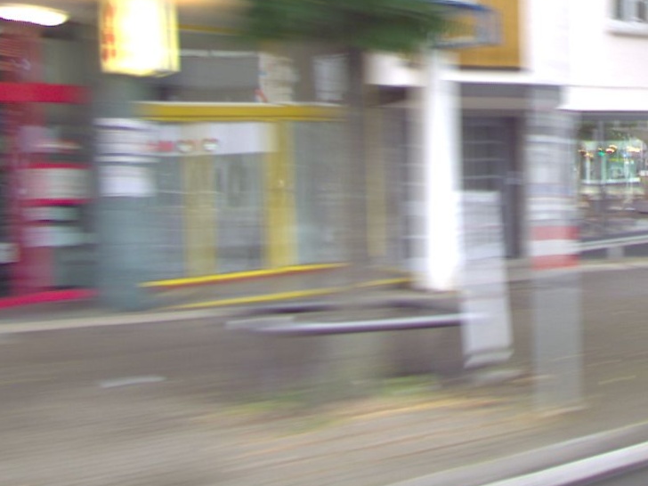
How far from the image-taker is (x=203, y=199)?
38.0ft

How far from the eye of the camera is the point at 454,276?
11993 millimetres

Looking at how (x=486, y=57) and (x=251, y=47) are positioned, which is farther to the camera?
(x=486, y=57)

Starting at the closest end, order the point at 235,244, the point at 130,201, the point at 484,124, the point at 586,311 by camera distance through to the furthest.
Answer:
1. the point at 586,311
2. the point at 130,201
3. the point at 235,244
4. the point at 484,124

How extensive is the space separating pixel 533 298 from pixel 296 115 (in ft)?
13.6

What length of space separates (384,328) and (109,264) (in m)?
3.19

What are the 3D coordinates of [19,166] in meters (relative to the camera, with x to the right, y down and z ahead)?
(-3.32, -0.84, 10.60)

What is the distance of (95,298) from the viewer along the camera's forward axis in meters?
11.0

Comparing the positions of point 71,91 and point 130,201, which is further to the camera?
point 71,91

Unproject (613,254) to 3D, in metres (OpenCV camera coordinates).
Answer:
(4.95, 0.20, 14.59)

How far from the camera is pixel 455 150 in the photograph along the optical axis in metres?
13.0

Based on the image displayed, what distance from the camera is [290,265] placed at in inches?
474

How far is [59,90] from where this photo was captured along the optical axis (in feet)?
35.4

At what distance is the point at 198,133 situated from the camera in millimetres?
11450

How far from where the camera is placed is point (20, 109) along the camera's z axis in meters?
10.6

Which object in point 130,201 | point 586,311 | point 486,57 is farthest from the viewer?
point 486,57

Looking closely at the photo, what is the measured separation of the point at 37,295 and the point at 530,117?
24.3 feet

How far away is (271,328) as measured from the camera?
26.9 ft

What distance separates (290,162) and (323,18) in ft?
21.7

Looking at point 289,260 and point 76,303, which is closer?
point 76,303

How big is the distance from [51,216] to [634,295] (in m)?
6.83

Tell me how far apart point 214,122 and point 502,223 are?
4.97 meters

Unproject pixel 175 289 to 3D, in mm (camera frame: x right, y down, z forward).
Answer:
(-1726, 524, 11205)
